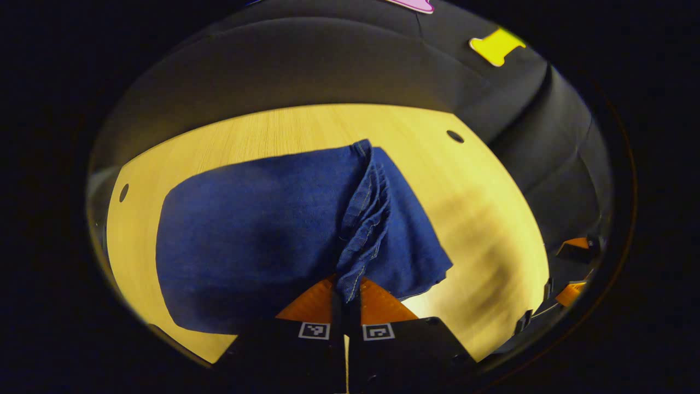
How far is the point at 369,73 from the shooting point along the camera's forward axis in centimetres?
23.5

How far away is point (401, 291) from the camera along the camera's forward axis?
0.452 ft

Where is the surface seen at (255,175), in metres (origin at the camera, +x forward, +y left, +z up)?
(0.173, 0.106, 0.030)

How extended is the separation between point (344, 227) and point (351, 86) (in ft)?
0.964

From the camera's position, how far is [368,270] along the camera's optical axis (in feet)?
0.471

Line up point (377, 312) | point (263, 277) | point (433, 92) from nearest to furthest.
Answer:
point (377, 312) → point (263, 277) → point (433, 92)

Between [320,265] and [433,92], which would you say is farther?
[433,92]

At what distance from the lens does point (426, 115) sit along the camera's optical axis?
1.182 feet

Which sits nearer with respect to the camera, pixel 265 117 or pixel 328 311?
pixel 328 311

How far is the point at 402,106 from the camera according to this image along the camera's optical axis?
35.8 centimetres

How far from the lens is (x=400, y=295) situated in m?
0.136

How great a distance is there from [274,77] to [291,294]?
332mm

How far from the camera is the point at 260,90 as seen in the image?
21.0cm

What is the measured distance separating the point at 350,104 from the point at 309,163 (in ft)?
0.750

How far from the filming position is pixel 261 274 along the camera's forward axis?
0.127m

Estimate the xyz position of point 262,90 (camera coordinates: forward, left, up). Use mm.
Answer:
(213, 150, 212)

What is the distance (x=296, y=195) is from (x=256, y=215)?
0.157 ft

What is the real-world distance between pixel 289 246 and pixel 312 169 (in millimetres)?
97

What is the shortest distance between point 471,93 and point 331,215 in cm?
50.4

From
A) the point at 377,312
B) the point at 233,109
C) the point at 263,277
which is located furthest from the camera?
the point at 233,109

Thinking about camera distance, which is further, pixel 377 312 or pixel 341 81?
pixel 341 81

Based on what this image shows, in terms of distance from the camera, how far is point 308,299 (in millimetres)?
89

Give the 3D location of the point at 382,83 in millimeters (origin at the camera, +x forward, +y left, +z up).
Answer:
(270, -65, 260)
